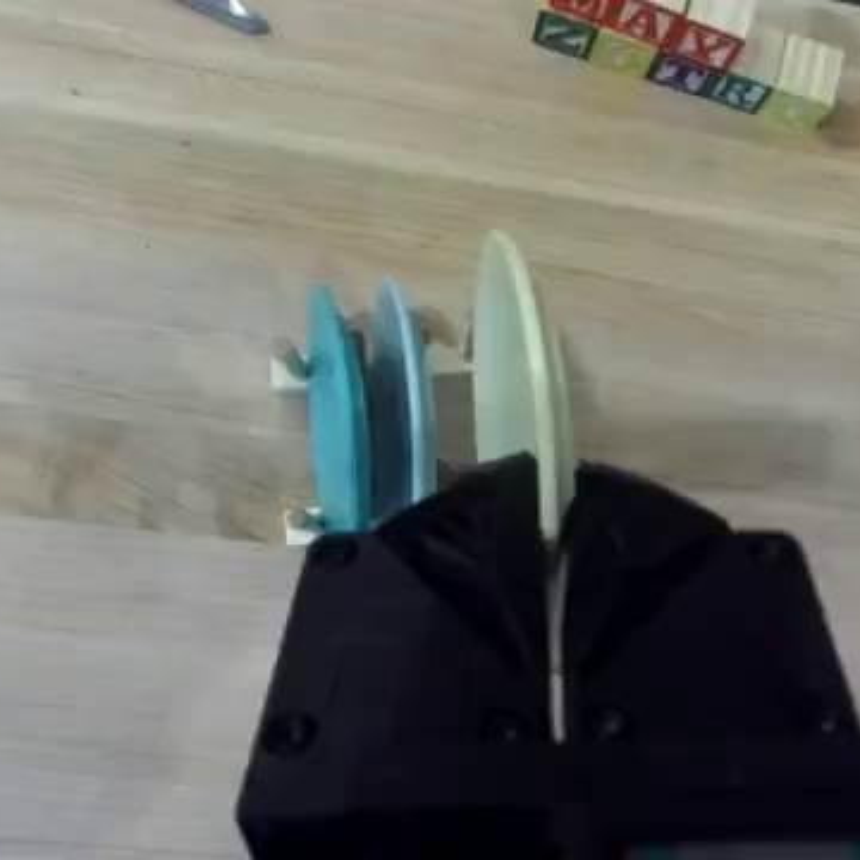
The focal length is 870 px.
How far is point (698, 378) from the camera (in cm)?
42.8
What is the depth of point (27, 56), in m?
0.398
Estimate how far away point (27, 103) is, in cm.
39.5
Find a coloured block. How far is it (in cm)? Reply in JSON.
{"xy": [622, 56], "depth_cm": 42.9}
